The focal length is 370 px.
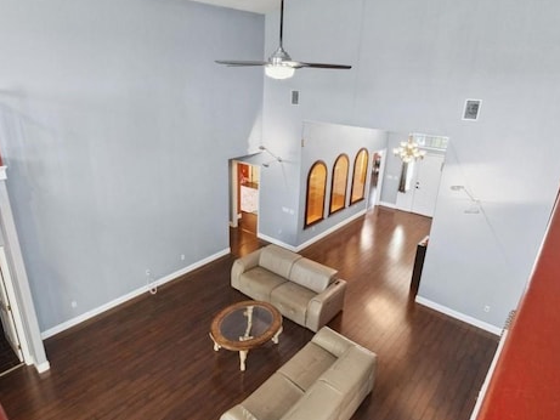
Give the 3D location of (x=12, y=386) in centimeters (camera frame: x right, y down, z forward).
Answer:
(-362, 239, 472)

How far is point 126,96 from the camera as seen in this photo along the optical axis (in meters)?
5.76

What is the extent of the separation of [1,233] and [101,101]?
236cm

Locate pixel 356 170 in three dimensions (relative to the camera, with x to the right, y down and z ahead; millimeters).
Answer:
(2174, -1141, 10875)

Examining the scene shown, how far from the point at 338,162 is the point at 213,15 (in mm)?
4745

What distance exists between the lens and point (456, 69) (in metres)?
5.78

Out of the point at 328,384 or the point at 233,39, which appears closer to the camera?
the point at 328,384

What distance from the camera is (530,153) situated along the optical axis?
5520 mm

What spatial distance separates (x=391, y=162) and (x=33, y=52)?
34.1 ft

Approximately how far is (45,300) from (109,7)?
177 inches

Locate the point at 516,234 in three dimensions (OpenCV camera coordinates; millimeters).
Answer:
(3558, 378, 5875)

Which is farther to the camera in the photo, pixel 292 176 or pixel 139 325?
pixel 292 176

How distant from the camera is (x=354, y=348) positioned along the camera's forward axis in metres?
4.87

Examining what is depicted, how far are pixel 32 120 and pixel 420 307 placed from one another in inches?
277

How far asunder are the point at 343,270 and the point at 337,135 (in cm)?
337

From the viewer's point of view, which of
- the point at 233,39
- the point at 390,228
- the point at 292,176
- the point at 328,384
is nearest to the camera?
the point at 328,384

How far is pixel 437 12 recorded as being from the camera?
5.79 m

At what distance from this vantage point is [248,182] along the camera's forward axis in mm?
10836

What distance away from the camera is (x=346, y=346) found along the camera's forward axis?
16.4 feet

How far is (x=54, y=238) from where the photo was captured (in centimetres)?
531

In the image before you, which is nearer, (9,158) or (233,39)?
(9,158)

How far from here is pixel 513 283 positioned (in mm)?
6086

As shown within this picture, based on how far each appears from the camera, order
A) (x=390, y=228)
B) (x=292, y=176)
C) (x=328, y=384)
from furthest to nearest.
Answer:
(x=390, y=228), (x=292, y=176), (x=328, y=384)
